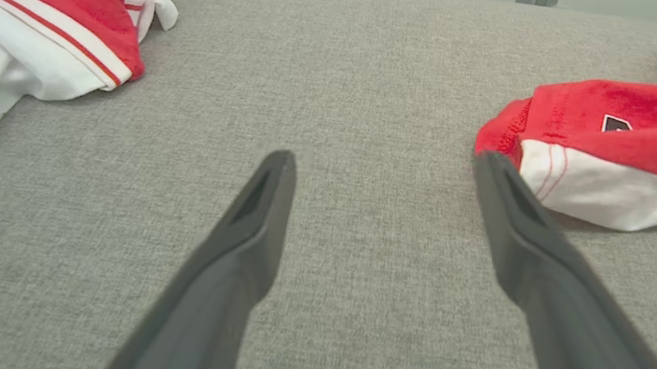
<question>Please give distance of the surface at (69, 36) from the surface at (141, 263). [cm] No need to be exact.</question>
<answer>Approximately 14 centimetres.</answer>
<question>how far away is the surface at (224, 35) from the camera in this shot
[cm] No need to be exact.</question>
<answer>That's 30 centimetres.</answer>
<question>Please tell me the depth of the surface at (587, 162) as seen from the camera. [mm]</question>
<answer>168 millimetres or so.</answer>
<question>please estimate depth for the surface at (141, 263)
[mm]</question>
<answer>Roughly 187 millimetres from the viewpoint.</answer>
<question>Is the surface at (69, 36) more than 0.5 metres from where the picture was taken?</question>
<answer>Nope</answer>
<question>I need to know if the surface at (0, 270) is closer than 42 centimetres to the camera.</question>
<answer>Yep</answer>
